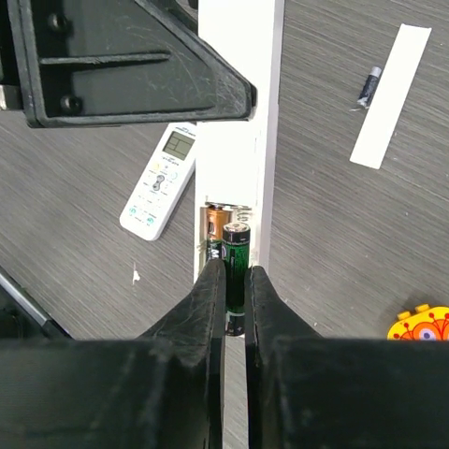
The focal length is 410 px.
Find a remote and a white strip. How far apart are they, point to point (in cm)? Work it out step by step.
Remote: at (156, 194), depth ≈ 42.5 cm
White strip: at (401, 65), depth ≈ 39.6 cm
Difference in the image plane ≈ 27.6 cm
Depth difference = 42.5 - 39.6 = 2.9 cm
Total distance = sqrt(difference in the image plane^2 + depth difference^2) = sqrt(27.6^2 + 2.9^2) = 27.8 cm
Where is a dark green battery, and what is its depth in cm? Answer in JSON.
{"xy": [236, 236], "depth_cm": 15.2}
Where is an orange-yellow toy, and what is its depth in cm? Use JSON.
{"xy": [437, 323], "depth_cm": 31.8}
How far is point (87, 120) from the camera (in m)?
0.155
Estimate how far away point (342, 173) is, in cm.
39.4
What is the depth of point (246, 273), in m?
0.129
